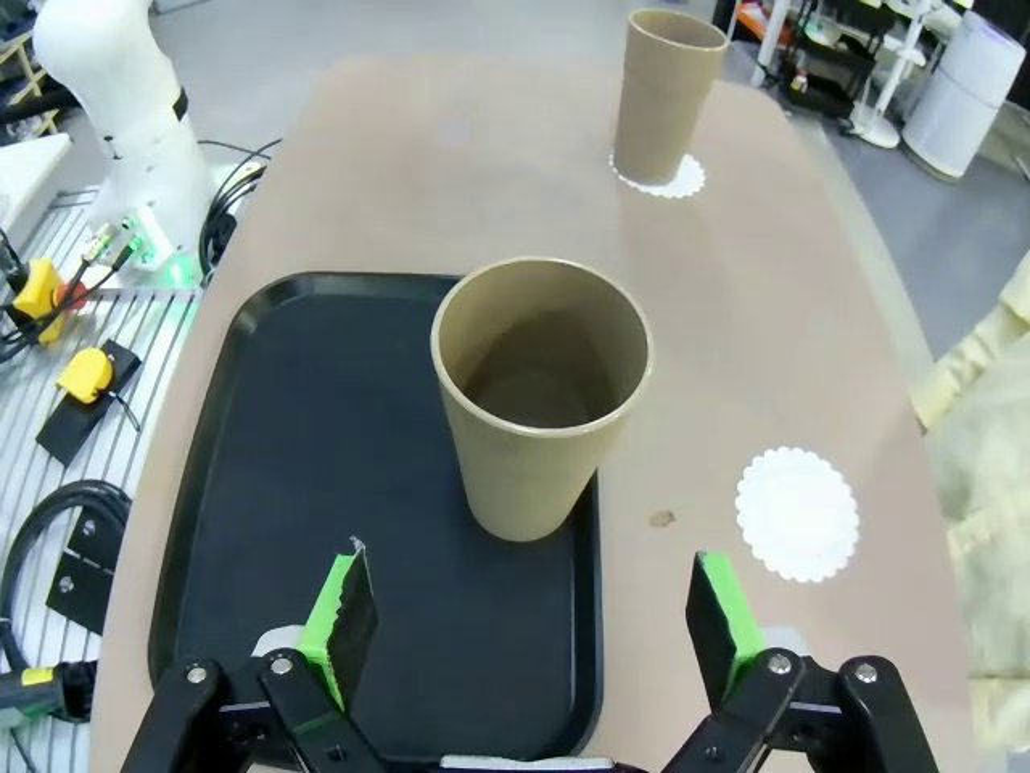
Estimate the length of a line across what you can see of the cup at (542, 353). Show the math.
True size ~ 11.3 cm
Opposite edges: (518, 258), (578, 497)
Size in pixels = sqrt((578 - 518)**2 + (497 - 258)**2) = 246 px
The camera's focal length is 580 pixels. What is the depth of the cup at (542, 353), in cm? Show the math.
Distance = focal length * true size / size in pixels = 580 * 11.3 / 246 = 26.6 cm
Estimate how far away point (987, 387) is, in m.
0.479
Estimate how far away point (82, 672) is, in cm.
36.8
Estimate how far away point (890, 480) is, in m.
0.377
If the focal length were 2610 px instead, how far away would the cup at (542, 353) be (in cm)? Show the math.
Distance = focal length * true size / size in pixels = 2610 * 11.3 / 246 = 119.9 cm
